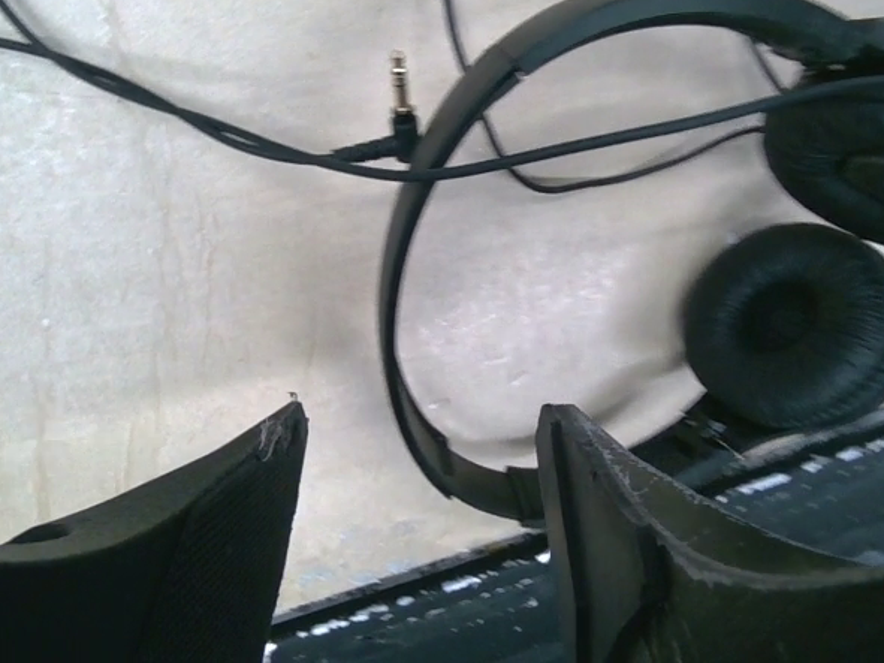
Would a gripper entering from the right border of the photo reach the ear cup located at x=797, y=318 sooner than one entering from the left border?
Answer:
yes
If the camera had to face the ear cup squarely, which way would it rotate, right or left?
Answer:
right
